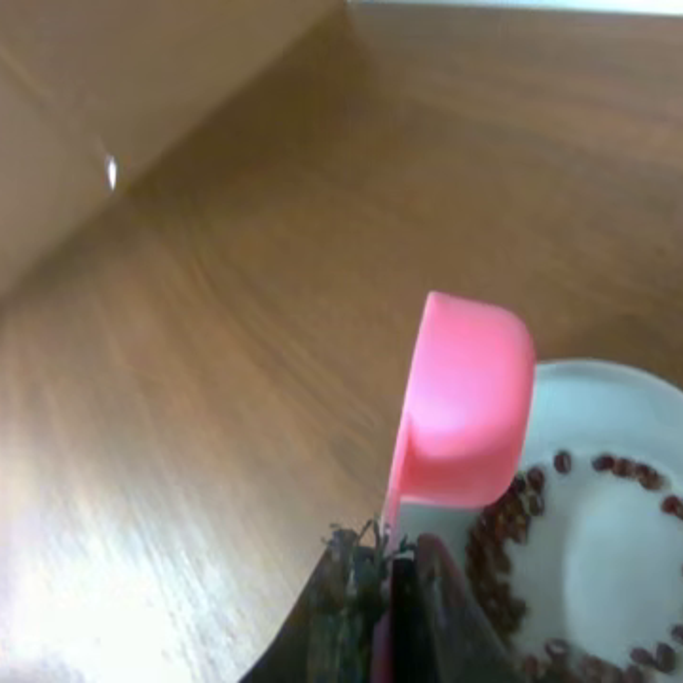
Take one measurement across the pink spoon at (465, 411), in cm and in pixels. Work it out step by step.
Actual size ≈ 4.1 cm
Opposite edges: (447, 504), (487, 304)
Size in pixels = sqrt((487 - 447)^2 + (504 - 304)^2) = 204 px
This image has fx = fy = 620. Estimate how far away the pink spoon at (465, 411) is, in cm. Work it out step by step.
Depth = focal length * actual size / size in pixels = 620 * 4.1 / 204 = 12.5 cm
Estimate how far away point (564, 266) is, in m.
0.378
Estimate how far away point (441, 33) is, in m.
0.672
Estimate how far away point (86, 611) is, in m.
0.392
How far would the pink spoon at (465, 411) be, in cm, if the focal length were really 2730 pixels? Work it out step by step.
Depth = focal length * actual size / size in pixels = 2730 * 4.1 / 204 = 54.9 cm
